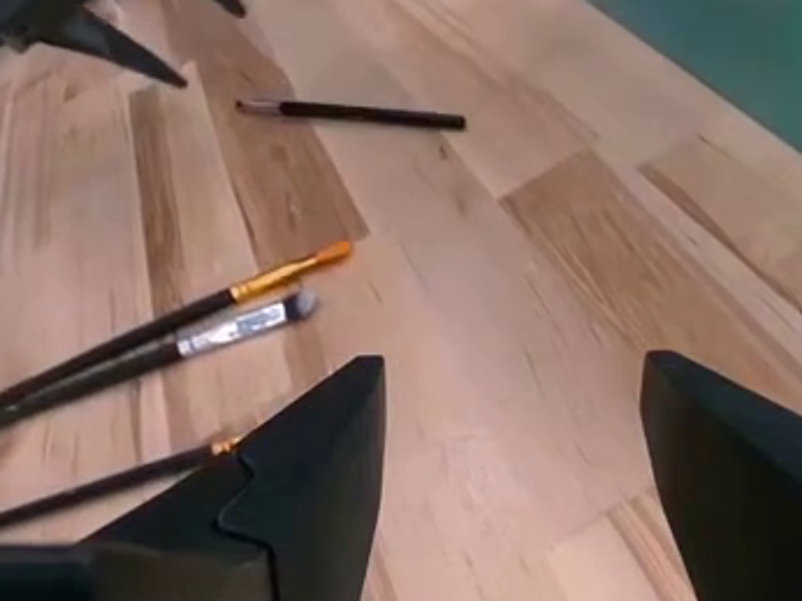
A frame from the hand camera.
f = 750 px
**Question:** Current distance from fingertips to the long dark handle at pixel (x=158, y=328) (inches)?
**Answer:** About 8.2 in.

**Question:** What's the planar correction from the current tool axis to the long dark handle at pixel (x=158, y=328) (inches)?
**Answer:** 4.8 in to the left; 2.7 in down.

